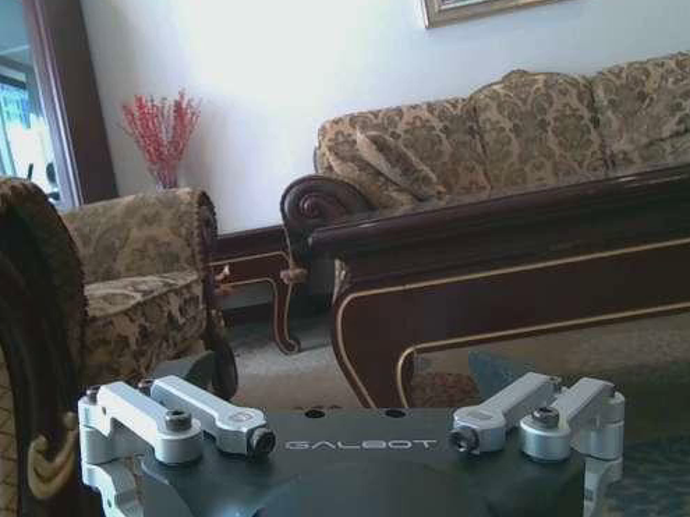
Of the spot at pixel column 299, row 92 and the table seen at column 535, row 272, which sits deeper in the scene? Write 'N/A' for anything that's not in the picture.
spot at pixel column 299, row 92
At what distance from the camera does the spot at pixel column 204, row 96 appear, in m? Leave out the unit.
2.83
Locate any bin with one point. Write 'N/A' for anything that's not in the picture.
N/A
